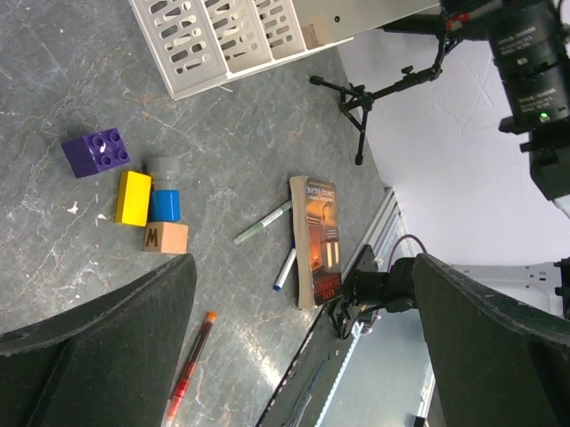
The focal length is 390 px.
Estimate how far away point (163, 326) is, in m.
0.114
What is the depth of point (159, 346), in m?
0.111
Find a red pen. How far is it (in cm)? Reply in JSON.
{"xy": [191, 364], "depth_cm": 41.2}
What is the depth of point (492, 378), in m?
0.086
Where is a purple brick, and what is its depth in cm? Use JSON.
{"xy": [93, 151], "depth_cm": 31.0}
